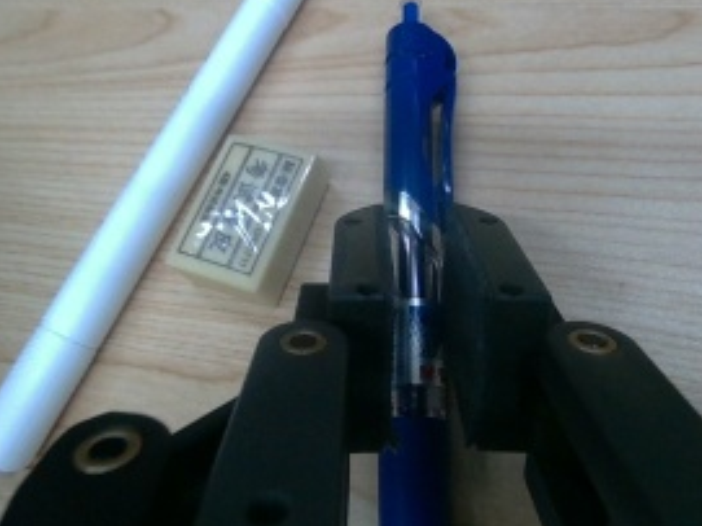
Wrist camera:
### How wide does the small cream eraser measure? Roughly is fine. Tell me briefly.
Just about 1 inch.

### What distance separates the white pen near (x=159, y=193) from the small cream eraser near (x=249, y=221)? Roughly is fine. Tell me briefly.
~1 inch

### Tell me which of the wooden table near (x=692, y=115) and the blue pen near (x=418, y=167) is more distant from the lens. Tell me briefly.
The wooden table, I'd say.

